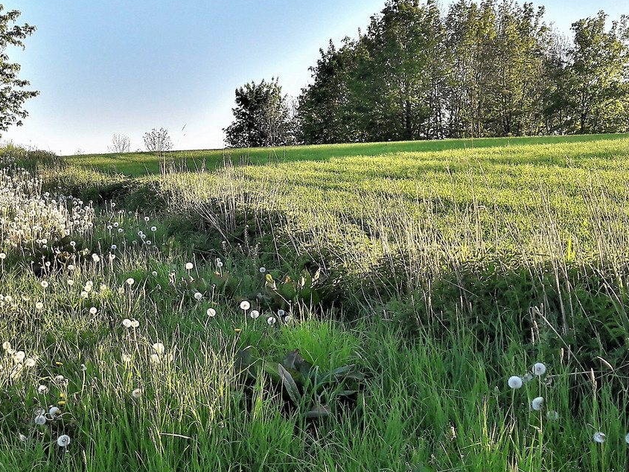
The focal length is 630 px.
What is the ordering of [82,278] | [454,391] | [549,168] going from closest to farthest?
[454,391] < [82,278] < [549,168]

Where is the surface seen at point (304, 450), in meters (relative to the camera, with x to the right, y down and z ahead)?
(-0.06, 1.05, 3.05)

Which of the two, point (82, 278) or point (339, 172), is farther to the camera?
point (339, 172)

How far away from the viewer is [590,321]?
13.7ft

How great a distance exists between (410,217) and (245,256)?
2.03 meters

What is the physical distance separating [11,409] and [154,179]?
1106 cm

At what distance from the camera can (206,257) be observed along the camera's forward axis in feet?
26.3

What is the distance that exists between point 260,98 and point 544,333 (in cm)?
5832

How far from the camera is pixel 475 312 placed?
4761 millimetres

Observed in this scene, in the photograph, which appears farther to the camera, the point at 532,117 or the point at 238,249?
the point at 532,117

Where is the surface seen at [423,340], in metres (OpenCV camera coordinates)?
(0.72, 0.72, 4.39)

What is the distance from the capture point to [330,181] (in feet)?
46.0

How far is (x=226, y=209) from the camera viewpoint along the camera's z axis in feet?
30.2

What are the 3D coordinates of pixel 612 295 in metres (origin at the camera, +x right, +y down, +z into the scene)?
(1.86, 0.39, 4.26)

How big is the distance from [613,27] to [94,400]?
55.6m

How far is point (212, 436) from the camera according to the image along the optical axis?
2.97 metres

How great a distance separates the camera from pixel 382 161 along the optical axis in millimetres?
17792

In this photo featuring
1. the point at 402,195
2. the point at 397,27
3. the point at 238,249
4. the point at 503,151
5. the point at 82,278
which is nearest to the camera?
the point at 82,278

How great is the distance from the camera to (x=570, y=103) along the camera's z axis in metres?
49.4

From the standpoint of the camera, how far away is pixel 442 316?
4.84m

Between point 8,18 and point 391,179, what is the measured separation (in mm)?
38705

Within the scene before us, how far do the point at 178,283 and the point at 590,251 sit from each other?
3642mm

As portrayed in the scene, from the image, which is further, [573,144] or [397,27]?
[397,27]
